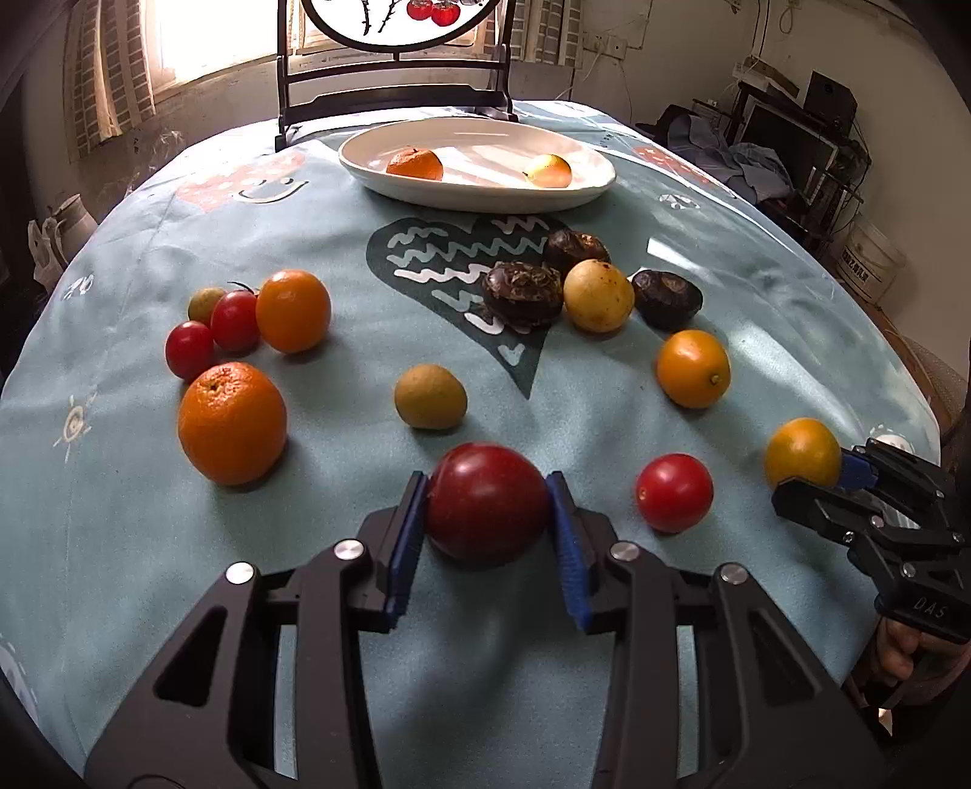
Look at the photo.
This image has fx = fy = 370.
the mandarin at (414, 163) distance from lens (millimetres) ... 236
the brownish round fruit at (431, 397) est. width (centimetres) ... 3
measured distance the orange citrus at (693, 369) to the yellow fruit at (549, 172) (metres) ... 0.21
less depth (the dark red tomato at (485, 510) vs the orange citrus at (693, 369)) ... dark red tomato
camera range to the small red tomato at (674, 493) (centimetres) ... 11
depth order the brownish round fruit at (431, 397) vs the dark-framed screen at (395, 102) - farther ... dark-framed screen
